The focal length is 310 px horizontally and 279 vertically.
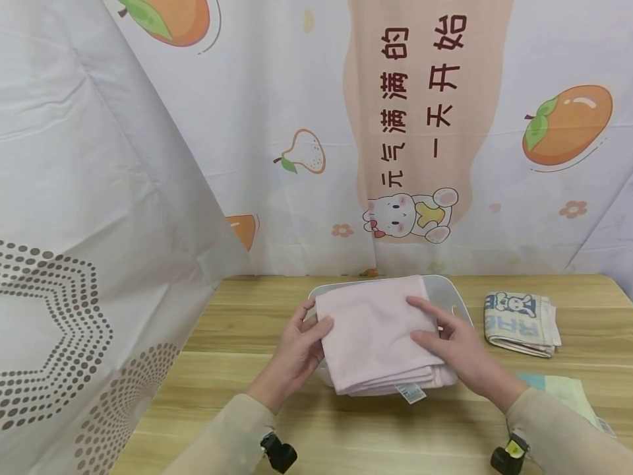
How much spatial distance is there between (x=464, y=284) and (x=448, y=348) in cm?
37.4

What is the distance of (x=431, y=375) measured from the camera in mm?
408

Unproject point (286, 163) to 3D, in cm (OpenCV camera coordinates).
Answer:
(-5.9, -16.5, 62.9)

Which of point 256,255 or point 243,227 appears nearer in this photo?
point 243,227

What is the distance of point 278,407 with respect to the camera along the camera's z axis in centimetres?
42.0

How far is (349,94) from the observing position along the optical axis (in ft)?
1.537

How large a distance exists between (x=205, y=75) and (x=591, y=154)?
0.653m

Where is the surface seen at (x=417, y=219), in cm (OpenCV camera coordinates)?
(22.1, -4.4, 64.8)

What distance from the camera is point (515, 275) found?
27.98 inches

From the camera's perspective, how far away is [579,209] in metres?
0.559

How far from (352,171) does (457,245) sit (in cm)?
31.4

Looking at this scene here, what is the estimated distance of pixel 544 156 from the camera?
0.508 meters

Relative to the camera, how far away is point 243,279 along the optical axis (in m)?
0.883

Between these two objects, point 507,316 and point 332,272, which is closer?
point 507,316

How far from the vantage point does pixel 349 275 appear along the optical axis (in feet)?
2.704

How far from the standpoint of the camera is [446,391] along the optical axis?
518 millimetres

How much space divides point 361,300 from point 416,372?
13.6 cm

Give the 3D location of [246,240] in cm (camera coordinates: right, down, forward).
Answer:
(-15.3, 0.9, 70.6)

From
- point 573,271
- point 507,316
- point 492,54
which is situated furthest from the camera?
point 573,271

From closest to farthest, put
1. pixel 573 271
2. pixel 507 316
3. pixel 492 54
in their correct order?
pixel 492 54
pixel 507 316
pixel 573 271

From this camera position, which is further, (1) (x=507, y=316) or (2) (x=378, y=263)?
(2) (x=378, y=263)

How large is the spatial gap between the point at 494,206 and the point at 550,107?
21.0cm

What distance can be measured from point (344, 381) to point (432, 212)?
401 mm
